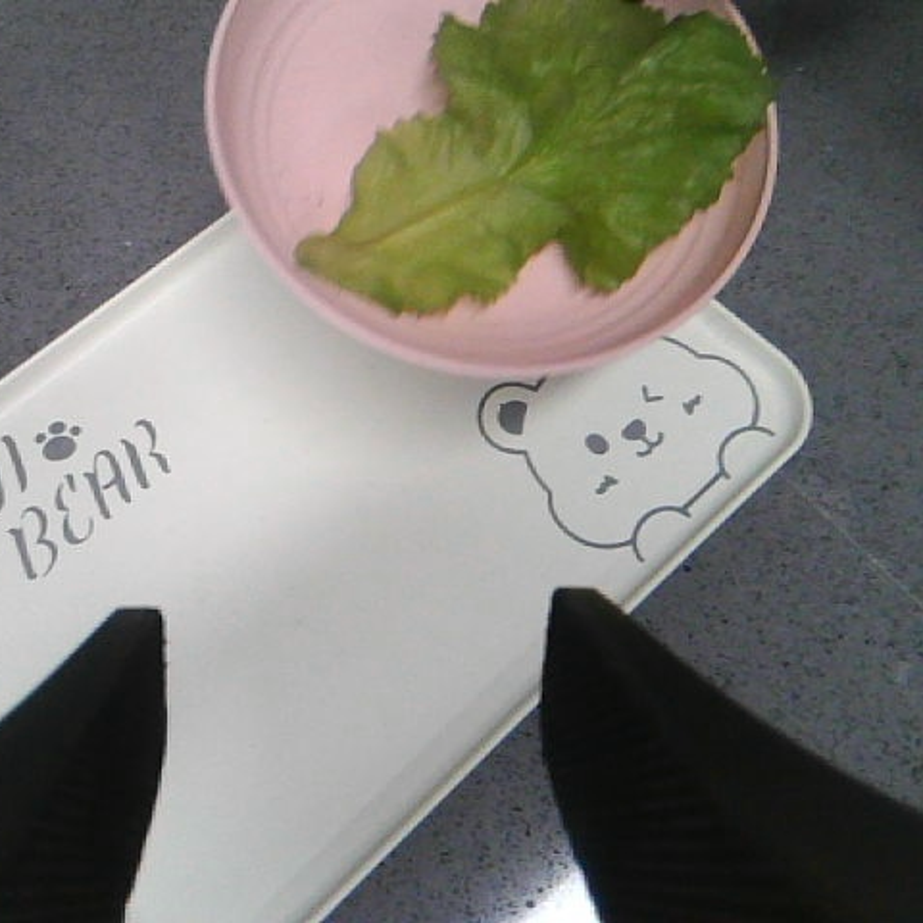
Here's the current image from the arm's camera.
Find the left/right offset of the tray near <352, 527> relative to the tips of the gripper. [inches] Reply in plain English. Laterally, the tray near <352, 527> lies away from the gripper tips by 0.3 inches right.
How far should I advance the hand so its fingertips are level with the tray near <352, 527>, in inches? Reply in plain English. In the gripper's forward direction, the gap from the tips to the tray near <352, 527> measures 10.3 inches.
